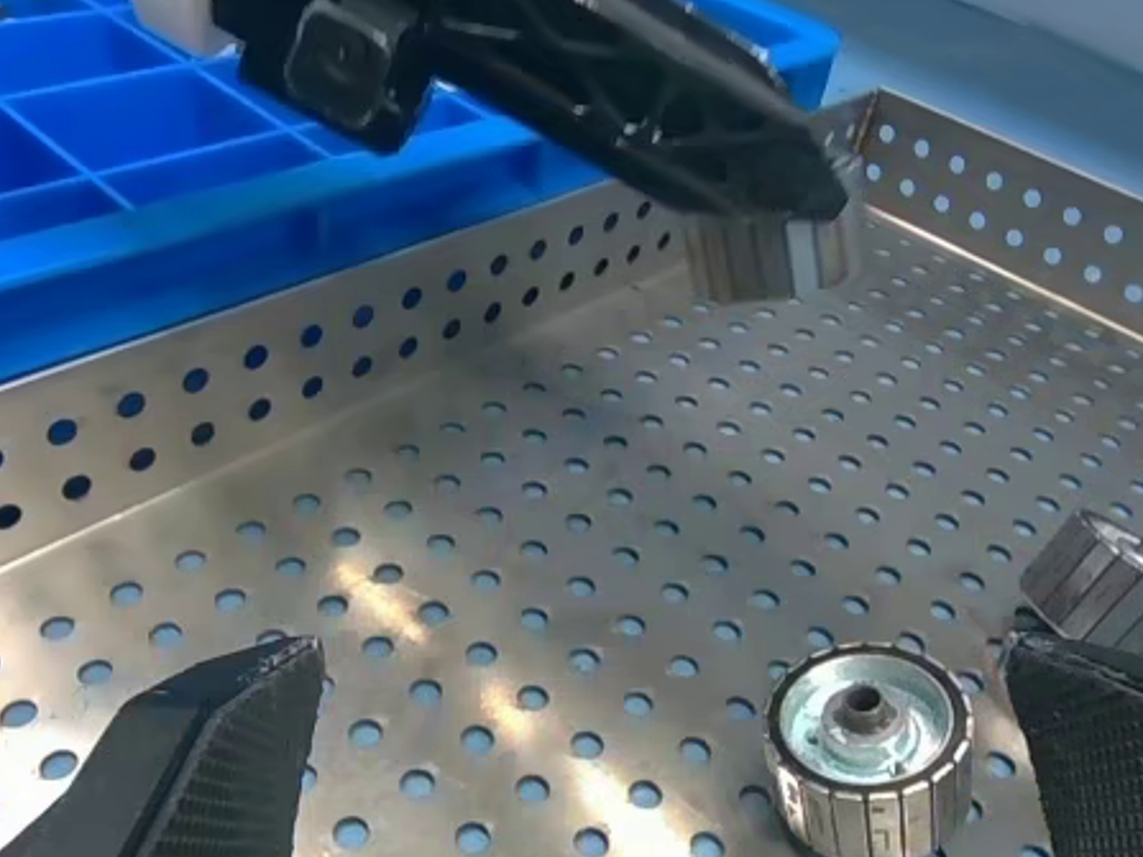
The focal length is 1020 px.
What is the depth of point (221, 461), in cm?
25.8
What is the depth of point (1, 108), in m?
0.28
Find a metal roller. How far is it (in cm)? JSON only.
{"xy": [865, 720], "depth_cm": 18.8}
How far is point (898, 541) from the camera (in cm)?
27.1
